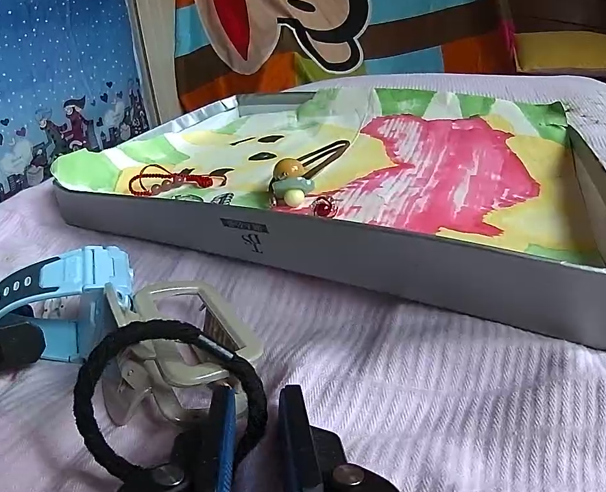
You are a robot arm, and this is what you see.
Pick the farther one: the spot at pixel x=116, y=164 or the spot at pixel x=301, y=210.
Checking the spot at pixel x=116, y=164 against the spot at pixel x=301, y=210, the farther from the camera turns out to be the spot at pixel x=116, y=164.
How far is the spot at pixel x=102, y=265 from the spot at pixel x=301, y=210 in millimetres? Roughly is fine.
Straight-line distance, the spot at pixel x=102, y=265 to the spot at pixel x=301, y=210: 121 mm.
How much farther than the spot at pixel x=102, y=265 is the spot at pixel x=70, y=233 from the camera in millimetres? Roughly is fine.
From the viewpoint, the spot at pixel x=70, y=233 is farther than the spot at pixel x=102, y=265 by approximately 103 mm.
